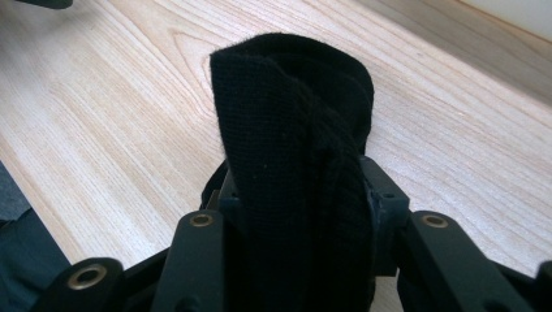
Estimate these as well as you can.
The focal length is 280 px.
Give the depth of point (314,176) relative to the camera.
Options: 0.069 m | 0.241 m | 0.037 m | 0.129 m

0.069 m

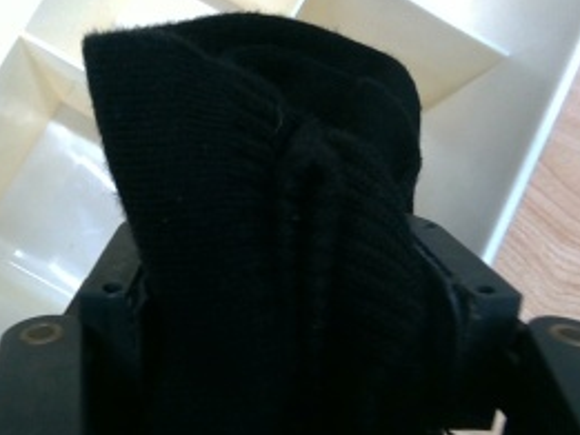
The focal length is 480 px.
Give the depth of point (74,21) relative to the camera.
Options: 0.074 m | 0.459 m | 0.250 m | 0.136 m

0.136 m

